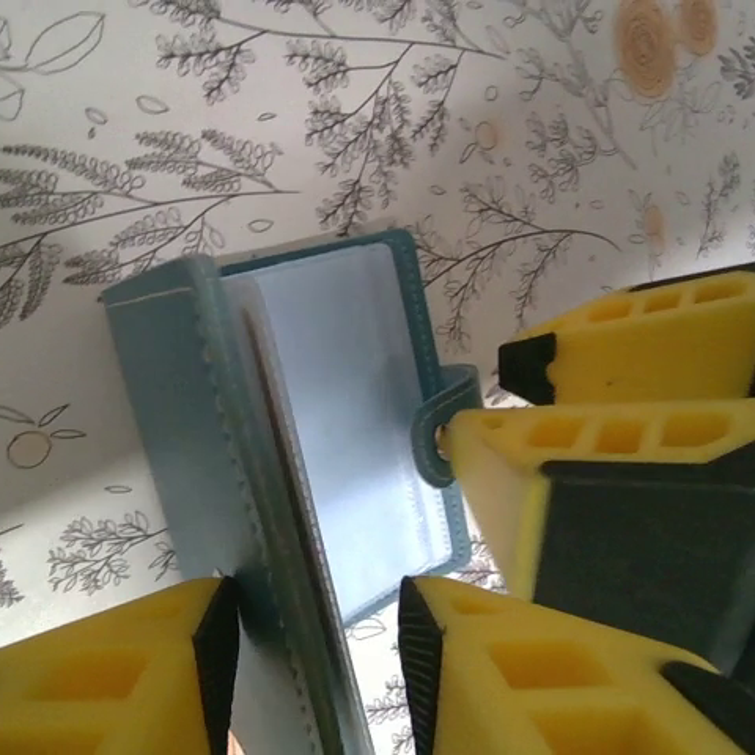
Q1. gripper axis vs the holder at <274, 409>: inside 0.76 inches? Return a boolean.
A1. False

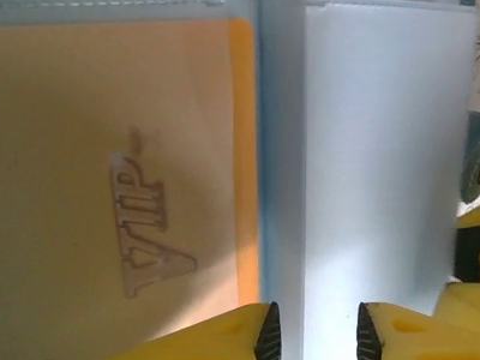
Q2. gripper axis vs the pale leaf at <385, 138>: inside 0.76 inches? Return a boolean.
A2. False

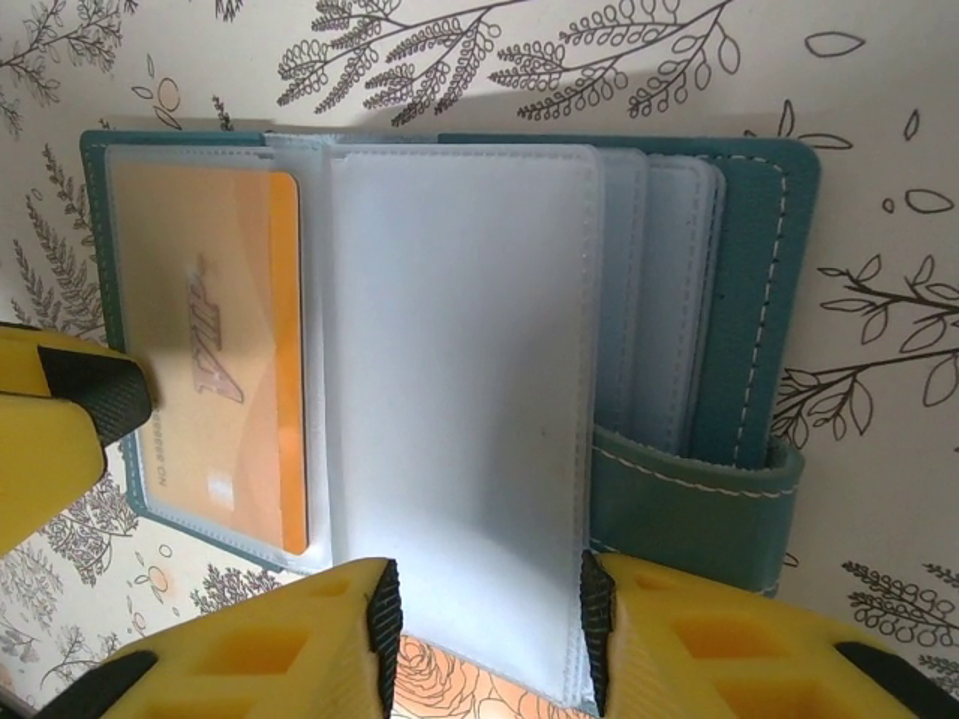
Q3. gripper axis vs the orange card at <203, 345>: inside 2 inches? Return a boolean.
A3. False

